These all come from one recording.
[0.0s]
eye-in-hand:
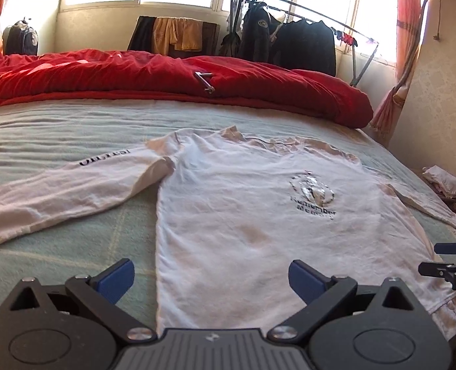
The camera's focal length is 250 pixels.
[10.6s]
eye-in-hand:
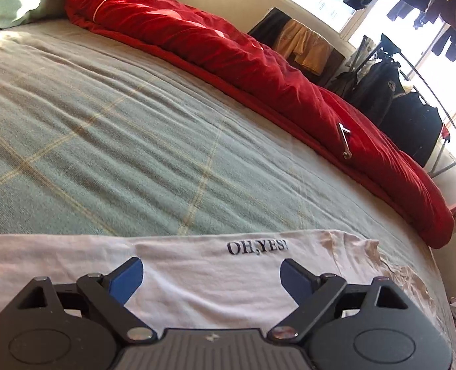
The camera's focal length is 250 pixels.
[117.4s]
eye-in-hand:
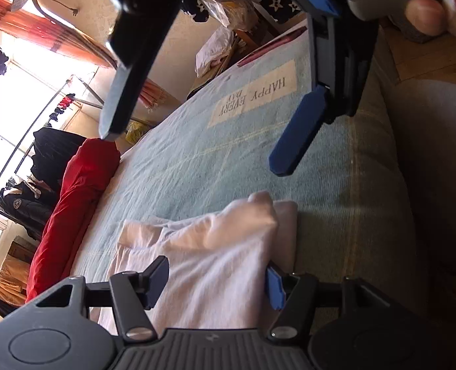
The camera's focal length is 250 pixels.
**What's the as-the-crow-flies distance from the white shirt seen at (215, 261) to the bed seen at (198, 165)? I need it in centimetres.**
18.0 centimetres

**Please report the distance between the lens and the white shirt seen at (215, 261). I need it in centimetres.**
16.2 centimetres

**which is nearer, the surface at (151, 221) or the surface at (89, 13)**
The surface at (151, 221)

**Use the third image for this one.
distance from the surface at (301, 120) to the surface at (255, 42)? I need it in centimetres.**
102.2 centimetres

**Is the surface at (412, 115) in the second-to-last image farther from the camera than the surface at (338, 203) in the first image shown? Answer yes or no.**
Yes

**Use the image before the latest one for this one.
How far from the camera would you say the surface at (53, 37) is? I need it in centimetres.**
39.2 centimetres

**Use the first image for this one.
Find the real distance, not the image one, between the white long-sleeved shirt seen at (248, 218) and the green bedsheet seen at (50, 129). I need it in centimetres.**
46.6 centimetres

